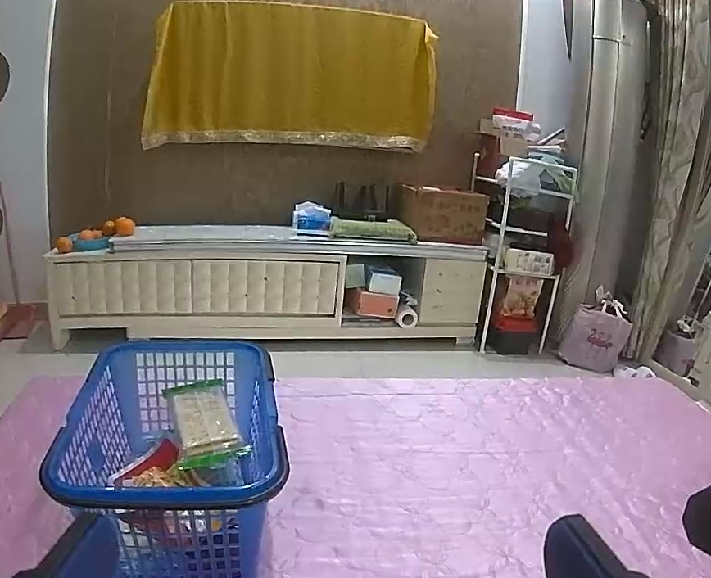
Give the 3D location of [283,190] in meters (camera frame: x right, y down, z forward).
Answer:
(-0.288, -0.409, 2.026)

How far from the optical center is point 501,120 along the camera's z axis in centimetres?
201.4

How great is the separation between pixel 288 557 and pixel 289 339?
1.527 meters

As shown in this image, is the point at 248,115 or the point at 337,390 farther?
the point at 248,115

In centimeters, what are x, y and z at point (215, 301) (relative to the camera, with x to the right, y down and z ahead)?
(-49.5, 3.8, 174.5)

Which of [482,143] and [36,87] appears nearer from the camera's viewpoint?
[36,87]

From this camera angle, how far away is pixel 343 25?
5.941 feet

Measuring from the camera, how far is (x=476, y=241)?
6.452 feet

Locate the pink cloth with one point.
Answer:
(444, 515)

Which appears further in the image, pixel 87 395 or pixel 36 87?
pixel 36 87

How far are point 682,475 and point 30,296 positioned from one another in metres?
2.275

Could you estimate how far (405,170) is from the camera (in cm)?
210.6

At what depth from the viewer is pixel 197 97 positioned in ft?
5.779

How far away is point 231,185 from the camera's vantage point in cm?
197.6

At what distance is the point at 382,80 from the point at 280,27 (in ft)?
1.484

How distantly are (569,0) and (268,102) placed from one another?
149.6 centimetres

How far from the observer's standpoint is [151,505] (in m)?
0.268

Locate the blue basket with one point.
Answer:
[165,474]

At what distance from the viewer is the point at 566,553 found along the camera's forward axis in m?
0.089
